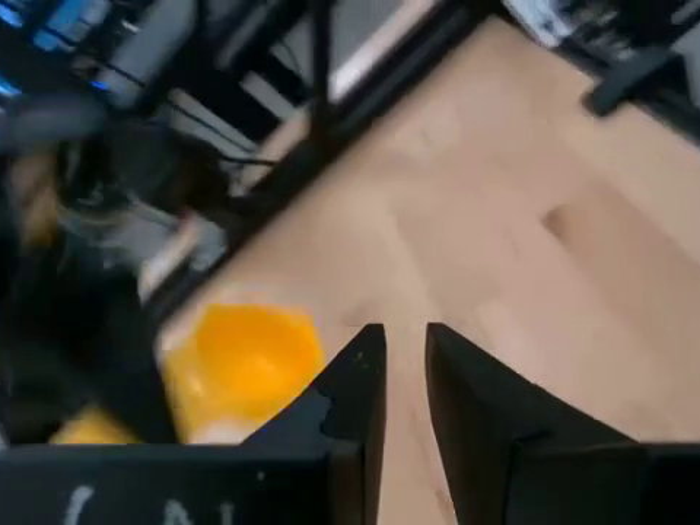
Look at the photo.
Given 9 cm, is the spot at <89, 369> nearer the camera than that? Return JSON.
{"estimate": false}
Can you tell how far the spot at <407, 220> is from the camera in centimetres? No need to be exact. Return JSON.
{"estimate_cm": 39}
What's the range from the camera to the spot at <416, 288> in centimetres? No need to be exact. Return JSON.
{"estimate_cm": 35}
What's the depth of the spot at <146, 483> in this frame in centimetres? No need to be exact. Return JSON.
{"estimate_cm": 4}
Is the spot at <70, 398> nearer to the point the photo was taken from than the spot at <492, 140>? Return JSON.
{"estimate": true}
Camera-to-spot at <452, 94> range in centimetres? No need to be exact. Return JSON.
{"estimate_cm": 42}
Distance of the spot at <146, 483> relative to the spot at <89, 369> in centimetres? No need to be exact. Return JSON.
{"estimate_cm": 16}
